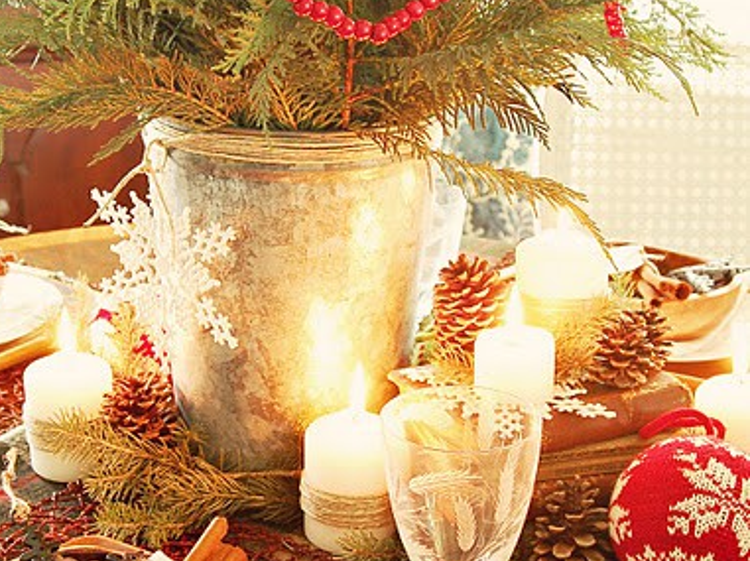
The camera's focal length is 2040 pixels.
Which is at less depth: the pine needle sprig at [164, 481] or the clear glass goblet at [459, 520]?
The clear glass goblet.
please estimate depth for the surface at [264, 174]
4.1 ft.
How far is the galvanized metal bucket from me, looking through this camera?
4.2 ft.
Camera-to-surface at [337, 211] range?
4.2 ft.
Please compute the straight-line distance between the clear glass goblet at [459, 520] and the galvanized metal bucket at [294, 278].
0.8 ft.
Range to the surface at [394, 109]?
4.2 ft.
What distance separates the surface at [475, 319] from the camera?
4.5 ft.
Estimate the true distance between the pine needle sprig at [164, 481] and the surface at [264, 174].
0.7 ft.
